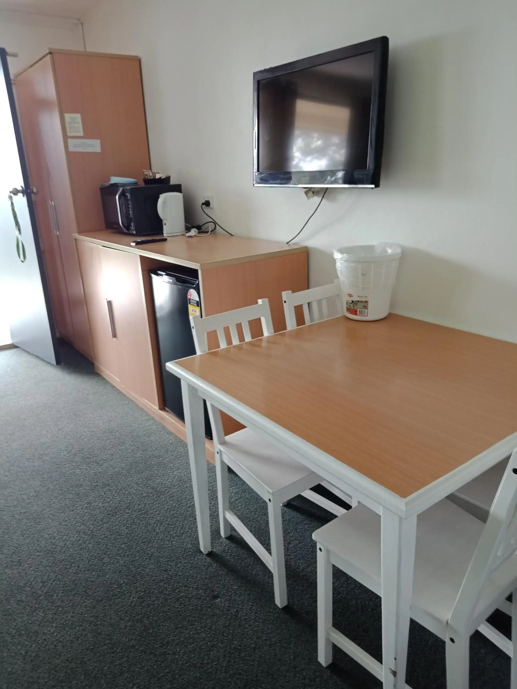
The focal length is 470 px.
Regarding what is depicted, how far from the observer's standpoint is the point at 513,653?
1186 millimetres

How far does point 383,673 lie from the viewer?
1075 millimetres

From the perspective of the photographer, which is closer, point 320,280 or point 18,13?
point 320,280

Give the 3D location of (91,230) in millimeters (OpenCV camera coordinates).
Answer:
(-1135, -778, 3197)

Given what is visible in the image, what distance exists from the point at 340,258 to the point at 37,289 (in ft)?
8.35

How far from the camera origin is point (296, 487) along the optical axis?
1.44 meters

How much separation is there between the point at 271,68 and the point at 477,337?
4.69 ft

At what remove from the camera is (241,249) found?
2.27 m

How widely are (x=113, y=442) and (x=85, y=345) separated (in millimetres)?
1380

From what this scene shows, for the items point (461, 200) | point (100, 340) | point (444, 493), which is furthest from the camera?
point (100, 340)

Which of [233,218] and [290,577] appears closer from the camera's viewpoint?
[290,577]

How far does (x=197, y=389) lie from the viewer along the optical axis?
4.51ft

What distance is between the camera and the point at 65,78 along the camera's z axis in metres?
2.88

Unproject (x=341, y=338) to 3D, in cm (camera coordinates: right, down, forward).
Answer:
(29, -2, 166)

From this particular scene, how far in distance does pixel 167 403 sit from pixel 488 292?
1746 millimetres

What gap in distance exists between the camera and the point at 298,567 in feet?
5.49

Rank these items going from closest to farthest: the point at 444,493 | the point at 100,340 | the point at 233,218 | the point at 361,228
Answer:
the point at 444,493, the point at 361,228, the point at 233,218, the point at 100,340

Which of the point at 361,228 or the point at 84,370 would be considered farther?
the point at 84,370

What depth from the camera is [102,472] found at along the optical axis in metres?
2.27

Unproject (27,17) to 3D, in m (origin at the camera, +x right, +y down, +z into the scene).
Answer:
(-1.79, -2.53, 3.64)

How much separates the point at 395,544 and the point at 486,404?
477 mm

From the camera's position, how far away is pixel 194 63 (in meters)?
2.68

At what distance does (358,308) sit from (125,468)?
1.37 metres
